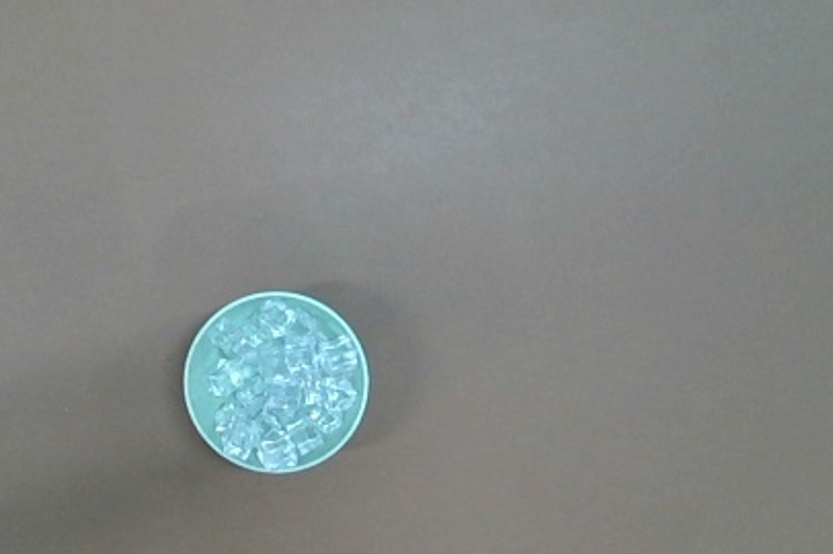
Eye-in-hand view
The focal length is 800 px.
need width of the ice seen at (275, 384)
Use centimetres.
Around 11.1 cm, I'd say.
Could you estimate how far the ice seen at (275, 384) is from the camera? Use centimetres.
Depth: 59.8 cm.
